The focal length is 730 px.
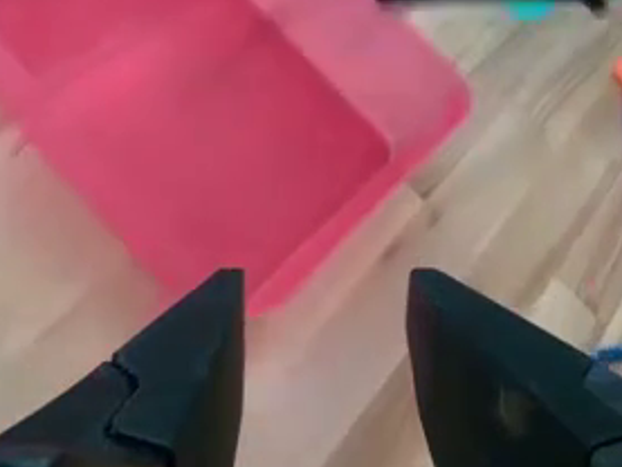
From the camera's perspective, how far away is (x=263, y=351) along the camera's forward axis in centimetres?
36.0

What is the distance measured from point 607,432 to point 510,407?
12 millimetres

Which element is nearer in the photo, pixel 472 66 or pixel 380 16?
pixel 380 16

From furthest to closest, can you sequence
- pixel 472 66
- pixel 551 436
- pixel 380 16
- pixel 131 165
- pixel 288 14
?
pixel 472 66 > pixel 288 14 > pixel 380 16 > pixel 131 165 > pixel 551 436

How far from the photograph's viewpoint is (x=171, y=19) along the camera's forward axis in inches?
16.04

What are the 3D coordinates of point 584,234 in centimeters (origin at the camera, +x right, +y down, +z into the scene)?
(17.4, 0.0, 47.4)

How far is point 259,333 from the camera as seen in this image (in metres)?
0.363

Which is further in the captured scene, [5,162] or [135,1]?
[135,1]

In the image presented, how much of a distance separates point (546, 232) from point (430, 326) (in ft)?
1.276

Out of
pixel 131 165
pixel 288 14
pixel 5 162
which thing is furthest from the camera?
pixel 288 14

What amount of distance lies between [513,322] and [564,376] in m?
0.014

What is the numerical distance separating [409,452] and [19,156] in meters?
0.241

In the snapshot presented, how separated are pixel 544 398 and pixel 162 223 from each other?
0.308m

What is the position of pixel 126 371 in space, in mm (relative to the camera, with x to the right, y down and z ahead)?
(-18, 14, 73)

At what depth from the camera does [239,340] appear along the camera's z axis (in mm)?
91

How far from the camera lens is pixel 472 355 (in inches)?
3.27

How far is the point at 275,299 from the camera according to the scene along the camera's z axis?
0.368 m

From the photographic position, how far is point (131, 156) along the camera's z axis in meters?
0.368

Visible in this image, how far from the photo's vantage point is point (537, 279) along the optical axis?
1.458 feet

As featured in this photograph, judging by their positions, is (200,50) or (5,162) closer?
(5,162)

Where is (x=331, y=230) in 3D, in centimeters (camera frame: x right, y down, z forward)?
(1.0, -0.2, 38.8)

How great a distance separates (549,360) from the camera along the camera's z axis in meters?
0.079

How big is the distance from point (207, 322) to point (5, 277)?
26.9 cm
